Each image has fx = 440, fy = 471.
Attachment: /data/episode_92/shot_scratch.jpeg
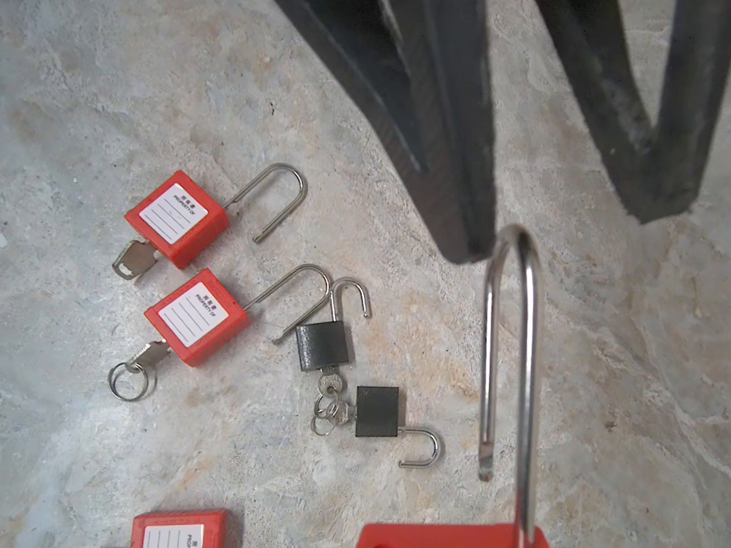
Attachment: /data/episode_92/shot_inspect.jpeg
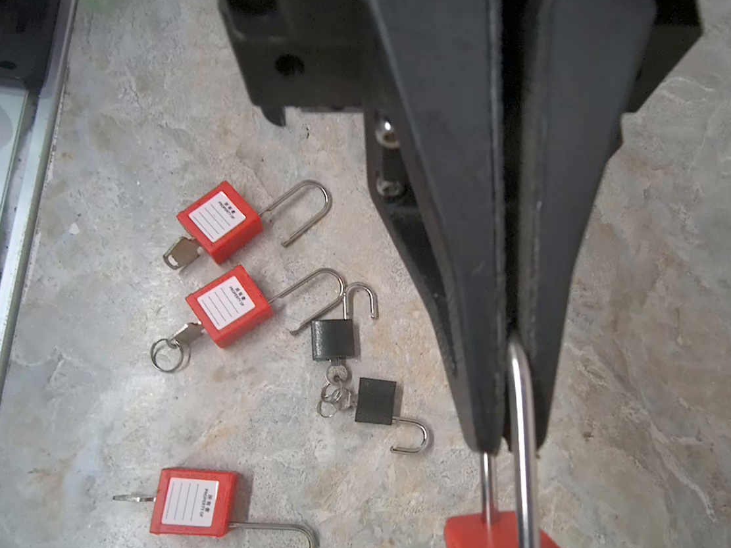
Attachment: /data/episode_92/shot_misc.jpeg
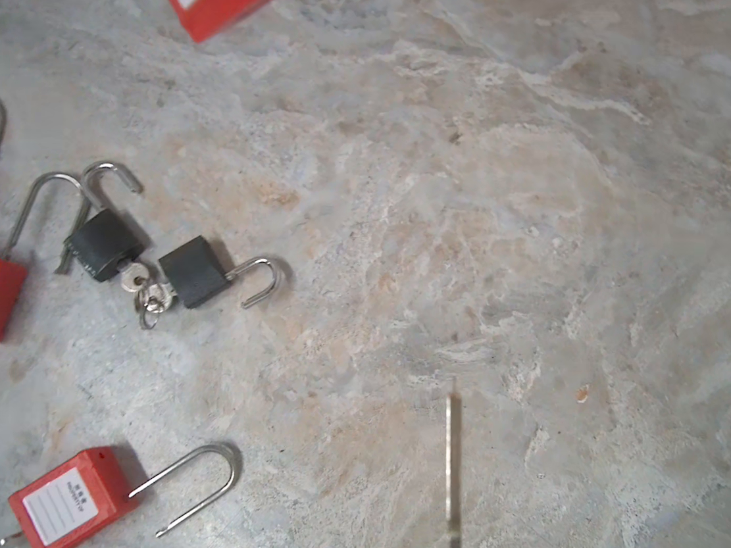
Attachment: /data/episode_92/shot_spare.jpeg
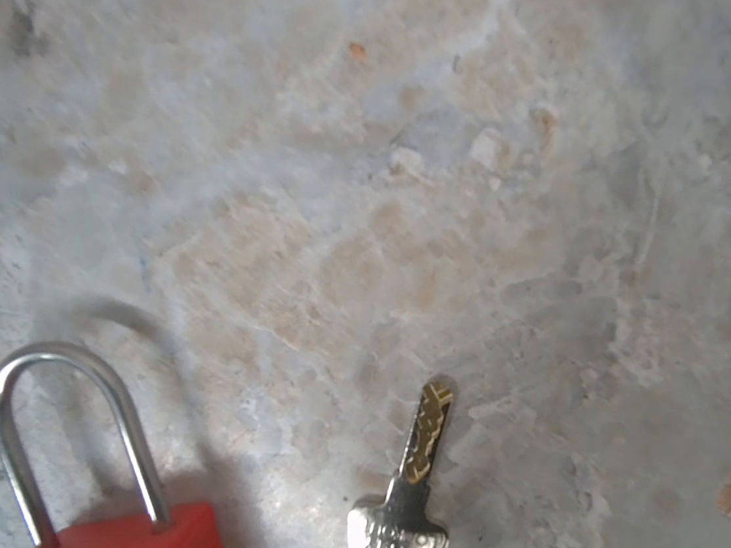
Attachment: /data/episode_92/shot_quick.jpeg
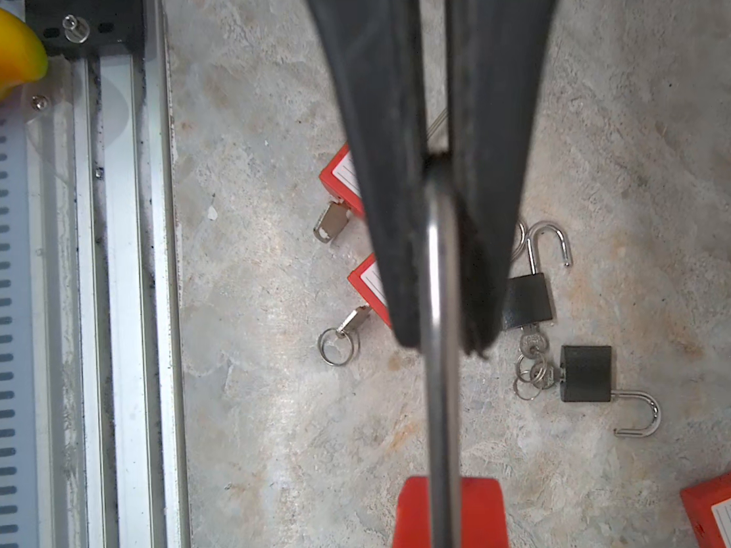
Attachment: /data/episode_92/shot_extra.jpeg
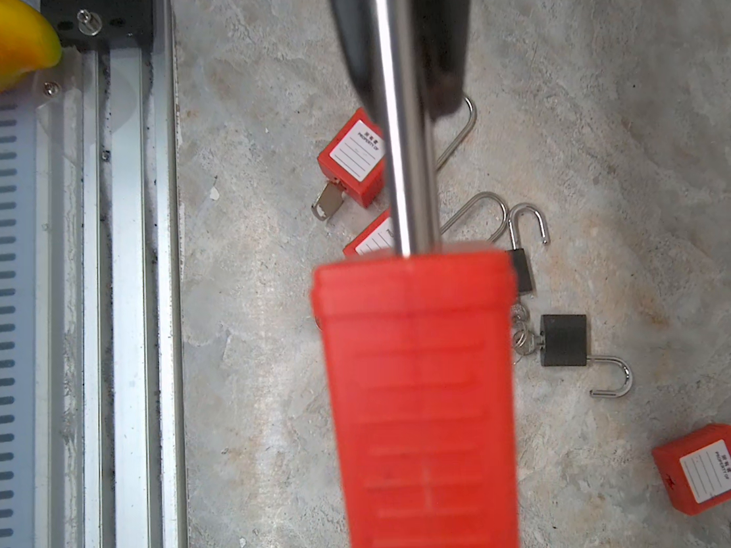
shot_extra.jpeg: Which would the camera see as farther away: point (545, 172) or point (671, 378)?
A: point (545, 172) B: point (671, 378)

A: point (545, 172)

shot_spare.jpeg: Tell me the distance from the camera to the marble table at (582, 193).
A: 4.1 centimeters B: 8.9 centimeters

B: 8.9 centimeters

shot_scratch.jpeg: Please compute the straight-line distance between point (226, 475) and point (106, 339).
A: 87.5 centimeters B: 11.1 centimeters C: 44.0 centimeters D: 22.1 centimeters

B: 11.1 centimeters

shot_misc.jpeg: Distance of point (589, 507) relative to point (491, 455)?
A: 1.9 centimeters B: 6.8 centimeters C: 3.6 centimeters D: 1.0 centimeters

B: 6.8 centimeters

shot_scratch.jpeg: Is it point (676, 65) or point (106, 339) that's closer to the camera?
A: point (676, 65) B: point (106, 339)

A: point (676, 65)

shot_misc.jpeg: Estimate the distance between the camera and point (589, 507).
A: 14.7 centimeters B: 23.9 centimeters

B: 23.9 centimeters

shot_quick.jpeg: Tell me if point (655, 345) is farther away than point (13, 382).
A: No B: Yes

A: No

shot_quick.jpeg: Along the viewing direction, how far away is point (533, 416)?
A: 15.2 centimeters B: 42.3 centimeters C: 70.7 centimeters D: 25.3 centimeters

D: 25.3 centimeters

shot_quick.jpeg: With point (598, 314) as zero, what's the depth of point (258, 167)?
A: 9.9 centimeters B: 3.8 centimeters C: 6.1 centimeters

C: 6.1 centimeters

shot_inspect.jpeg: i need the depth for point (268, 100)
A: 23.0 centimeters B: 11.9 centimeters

B: 11.9 centimeters

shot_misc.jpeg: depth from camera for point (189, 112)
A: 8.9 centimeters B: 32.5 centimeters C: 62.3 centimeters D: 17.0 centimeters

B: 32.5 centimeters

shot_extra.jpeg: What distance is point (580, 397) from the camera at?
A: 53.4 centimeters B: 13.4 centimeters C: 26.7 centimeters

C: 26.7 centimeters

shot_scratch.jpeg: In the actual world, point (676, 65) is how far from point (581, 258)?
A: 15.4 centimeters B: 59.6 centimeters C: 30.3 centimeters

C: 30.3 centimeters

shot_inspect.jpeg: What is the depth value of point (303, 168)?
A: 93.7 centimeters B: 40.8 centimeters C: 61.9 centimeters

B: 40.8 centimeters

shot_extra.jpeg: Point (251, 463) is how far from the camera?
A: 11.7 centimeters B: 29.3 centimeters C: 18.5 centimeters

B: 29.3 centimeters

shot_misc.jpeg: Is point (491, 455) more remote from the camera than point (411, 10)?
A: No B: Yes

A: No

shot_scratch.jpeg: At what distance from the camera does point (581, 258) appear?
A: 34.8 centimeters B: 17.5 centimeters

A: 34.8 centimeters

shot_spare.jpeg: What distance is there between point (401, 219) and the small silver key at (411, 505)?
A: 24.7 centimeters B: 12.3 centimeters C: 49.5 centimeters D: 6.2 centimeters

D: 6.2 centimeters

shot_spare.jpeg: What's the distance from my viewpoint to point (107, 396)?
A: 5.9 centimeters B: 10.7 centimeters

B: 10.7 centimeters

